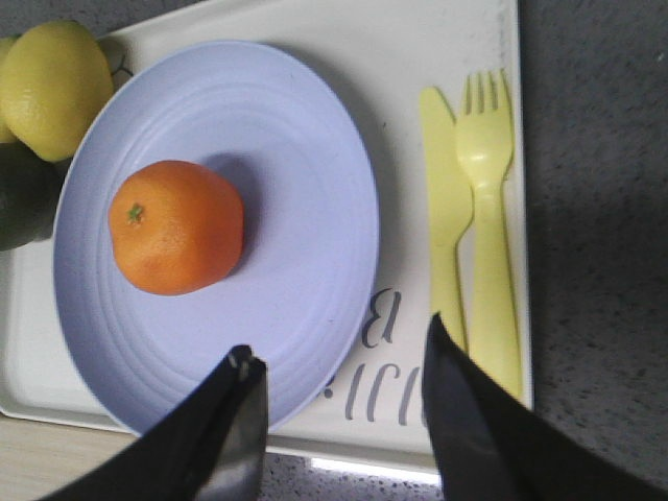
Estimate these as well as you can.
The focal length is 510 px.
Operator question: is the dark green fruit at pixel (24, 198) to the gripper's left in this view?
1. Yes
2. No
1.
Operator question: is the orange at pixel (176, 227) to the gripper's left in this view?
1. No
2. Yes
2.
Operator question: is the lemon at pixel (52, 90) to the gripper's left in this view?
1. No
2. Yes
2.
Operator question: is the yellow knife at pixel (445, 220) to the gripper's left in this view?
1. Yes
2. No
2.
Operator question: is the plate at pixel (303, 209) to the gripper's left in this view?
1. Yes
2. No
1.
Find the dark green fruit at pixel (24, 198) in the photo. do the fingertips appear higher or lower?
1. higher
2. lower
2.
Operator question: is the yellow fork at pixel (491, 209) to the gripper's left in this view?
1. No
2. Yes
1.
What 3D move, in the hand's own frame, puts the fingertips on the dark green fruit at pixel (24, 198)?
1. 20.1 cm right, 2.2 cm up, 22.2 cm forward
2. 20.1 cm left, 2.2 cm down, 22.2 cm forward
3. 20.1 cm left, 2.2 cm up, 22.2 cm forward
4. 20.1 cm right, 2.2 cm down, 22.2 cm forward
2.
